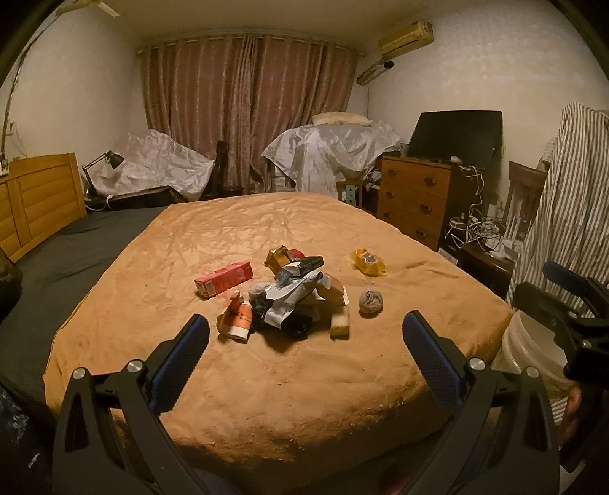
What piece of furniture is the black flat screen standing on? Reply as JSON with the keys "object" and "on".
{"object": "black flat screen", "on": "wooden chest of drawers"}
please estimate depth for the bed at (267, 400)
approximately 0.266 m
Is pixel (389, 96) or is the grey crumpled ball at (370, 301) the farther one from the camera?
pixel (389, 96)
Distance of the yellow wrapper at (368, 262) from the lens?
approximately 0.557 m
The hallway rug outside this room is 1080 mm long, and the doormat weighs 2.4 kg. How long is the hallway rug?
It is 1080 mm long.
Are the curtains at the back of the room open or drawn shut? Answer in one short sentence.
The curtains are drawn shut.
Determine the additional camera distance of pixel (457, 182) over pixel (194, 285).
approximately 0.676 m
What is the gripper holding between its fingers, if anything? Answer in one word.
Nothing
